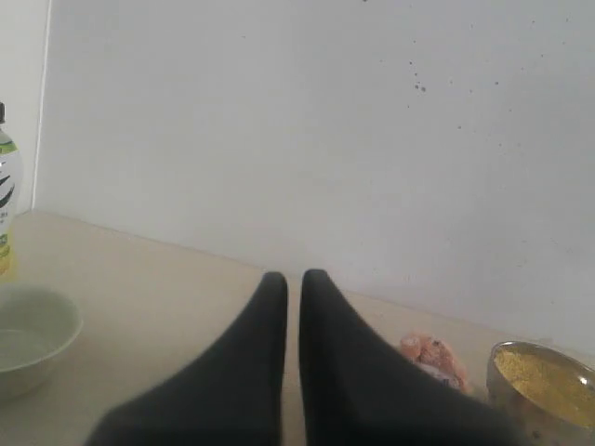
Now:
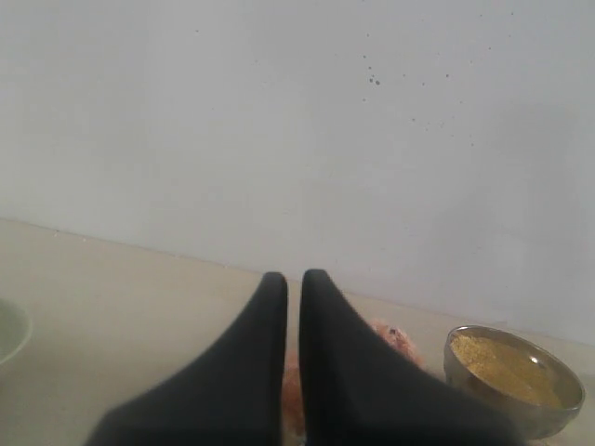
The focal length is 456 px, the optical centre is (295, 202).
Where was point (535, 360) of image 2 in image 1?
[584, 380]
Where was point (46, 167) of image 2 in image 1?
[97, 168]
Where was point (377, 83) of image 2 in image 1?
[423, 89]
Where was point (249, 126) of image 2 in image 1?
[292, 132]
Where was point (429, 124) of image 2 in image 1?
[476, 131]
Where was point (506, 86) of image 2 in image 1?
[559, 94]
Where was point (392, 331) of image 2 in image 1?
[436, 343]
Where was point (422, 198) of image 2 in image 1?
[466, 207]
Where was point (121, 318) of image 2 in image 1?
[164, 316]
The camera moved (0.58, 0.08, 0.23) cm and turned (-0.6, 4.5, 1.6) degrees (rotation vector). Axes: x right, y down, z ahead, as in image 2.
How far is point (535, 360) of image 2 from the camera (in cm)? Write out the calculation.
Match in image 1: (584, 380)
Lens distortion: small
With the camera's turn undone = (584, 380) rotated by (0.6, -4.5, -1.6) degrees = (540, 359)
Parallax in x = 540 - 535 = 5 px, too small to triangulate
Depth by eye ≈ 53.2 cm
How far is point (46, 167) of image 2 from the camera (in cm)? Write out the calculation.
Match in image 1: (97, 168)
Lens distortion: small
With the camera's turn undone = (97, 168) rotated by (0.6, -4.5, -1.6) degrees = (52, 168)
Parallax in x = 52 - 46 = 6 px, too small to triangulate
Depth by eye ≈ 68.5 cm
